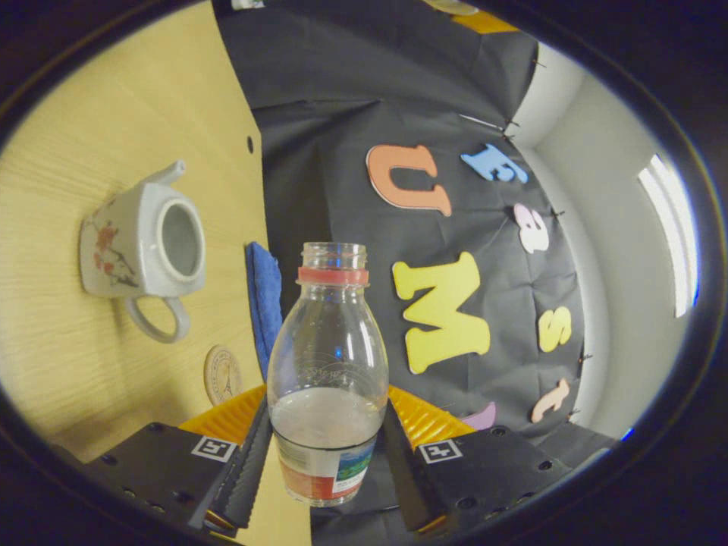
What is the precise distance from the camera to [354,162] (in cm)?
79.1

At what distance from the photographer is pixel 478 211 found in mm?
863

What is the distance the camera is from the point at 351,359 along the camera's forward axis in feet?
0.310

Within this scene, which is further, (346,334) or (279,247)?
(279,247)

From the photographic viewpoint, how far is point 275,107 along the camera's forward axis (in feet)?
2.495

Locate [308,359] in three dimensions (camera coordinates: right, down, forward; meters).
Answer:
(-0.022, 0.040, 0.093)

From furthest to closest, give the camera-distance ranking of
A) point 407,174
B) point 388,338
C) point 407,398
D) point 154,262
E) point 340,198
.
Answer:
point 407,174 → point 340,198 → point 388,338 → point 407,398 → point 154,262

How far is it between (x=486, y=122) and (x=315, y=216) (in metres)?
1.292

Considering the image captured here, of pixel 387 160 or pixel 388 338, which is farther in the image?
pixel 387 160

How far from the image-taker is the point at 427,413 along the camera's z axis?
0.099 metres

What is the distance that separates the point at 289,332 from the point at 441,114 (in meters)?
1.370

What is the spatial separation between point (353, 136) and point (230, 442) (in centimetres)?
101.3

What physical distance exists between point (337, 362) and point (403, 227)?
0.719m

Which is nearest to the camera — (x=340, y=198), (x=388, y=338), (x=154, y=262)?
(x=154, y=262)

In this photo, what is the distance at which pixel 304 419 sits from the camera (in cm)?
8.7

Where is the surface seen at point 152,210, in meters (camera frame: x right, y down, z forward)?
(-0.085, -0.031, 0.069)

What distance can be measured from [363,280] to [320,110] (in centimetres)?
107.3

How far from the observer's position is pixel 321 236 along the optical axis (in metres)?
0.704

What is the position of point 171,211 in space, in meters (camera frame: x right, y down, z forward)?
(-0.091, -0.035, 0.087)

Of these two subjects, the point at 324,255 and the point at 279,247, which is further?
the point at 279,247

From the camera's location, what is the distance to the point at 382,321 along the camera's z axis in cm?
67.9

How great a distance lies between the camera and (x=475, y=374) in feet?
2.219

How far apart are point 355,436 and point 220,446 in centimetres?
6.0
